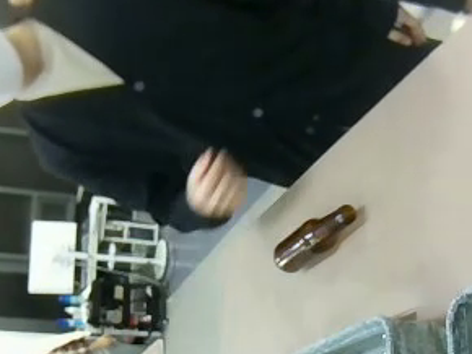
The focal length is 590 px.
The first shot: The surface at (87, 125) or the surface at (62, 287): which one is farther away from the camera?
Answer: The surface at (62, 287).
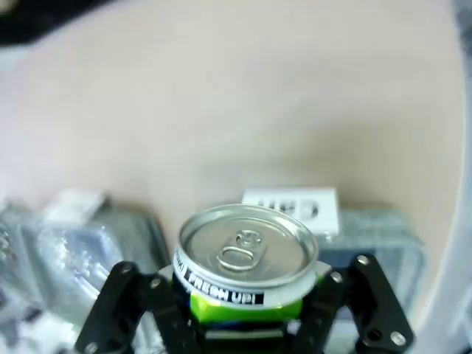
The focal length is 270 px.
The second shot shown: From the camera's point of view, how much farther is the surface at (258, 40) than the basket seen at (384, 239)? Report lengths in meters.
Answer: 0.05 m.
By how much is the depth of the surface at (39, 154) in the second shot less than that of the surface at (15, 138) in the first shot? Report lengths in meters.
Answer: 5.69 m.
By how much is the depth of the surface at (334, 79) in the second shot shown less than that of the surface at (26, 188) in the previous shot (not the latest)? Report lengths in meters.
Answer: 5.69 m.
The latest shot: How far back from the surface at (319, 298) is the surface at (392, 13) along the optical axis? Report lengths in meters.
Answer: 0.15 m.
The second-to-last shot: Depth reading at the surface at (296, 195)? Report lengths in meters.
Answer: 0.98 m.
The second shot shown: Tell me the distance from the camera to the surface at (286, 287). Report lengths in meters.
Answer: 0.09 m.
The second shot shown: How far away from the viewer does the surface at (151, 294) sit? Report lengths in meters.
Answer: 0.10 m.
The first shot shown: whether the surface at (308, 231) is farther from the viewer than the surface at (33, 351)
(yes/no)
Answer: No.
